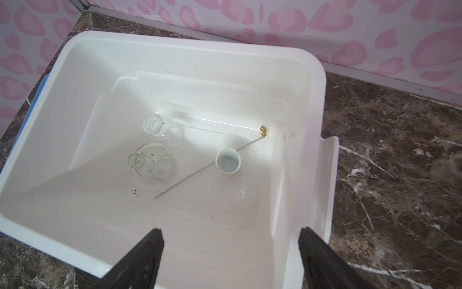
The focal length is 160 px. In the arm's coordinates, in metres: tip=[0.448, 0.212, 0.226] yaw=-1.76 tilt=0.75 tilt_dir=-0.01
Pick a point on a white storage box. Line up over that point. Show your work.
White storage box: at (76, 209)
Going straight down, the gripper lands at: (245, 206)
Offset right in the picture ≈ -0.221 m
Offset up in the picture ≈ 0.005 m
Picture right, in the arm's axes = (cos(yaw), sin(yaw)) = (cos(-1.76), sin(-1.76)) = (-0.188, -0.982)
Picture up, in the arm's axes = (-sin(yaw), cos(yaw)) = (0.982, -0.188)
Move = offset right * picture right + offset up * picture up = -0.221 * (-0.188, -0.982) + 0.005 * (0.982, -0.188) = (0.046, 0.216) m
Goal = tip + move = (0.448, 0.212) + (0.046, 0.216) = (0.494, 0.428) m
Length of the move = sqrt(0.046^2 + 0.216^2) = 0.221 m
Lined up to begin with (within 0.02 m)? 0.221 >= 0.02, so no
